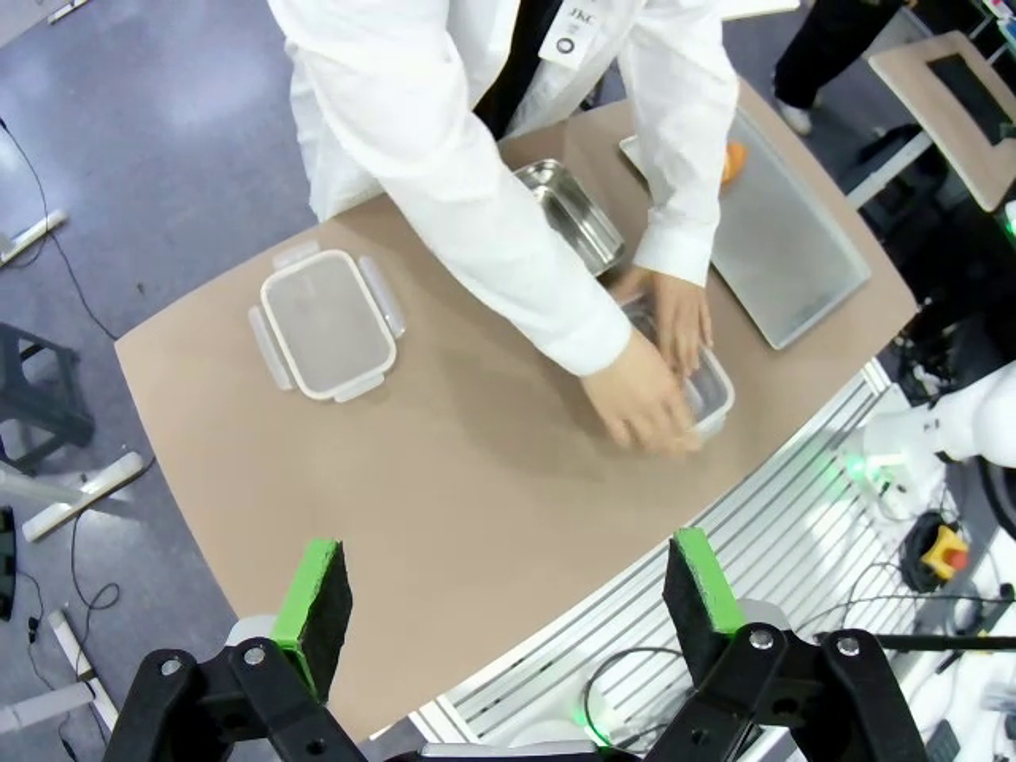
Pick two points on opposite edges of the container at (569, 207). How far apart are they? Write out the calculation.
Actual size ≈ 18.4 cm
Opposite edges: (531, 163), (614, 264)
Size in pixels = √((614 - 531)² + (264 - 163)²) = 131 px
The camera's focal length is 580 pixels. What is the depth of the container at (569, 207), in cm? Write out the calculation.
Distance from the camera = focal length × actual size / size in pixels = 580 × 18.4 / 131 = 81.5 cm
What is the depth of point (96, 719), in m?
1.188
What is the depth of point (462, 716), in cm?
71.9
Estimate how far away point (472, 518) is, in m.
0.666
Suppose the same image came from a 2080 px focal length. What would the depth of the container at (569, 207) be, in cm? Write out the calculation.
Distance from the camera = focal length × actual size / size in pixels = 2080 × 18.4 / 131 = 292.2 cm
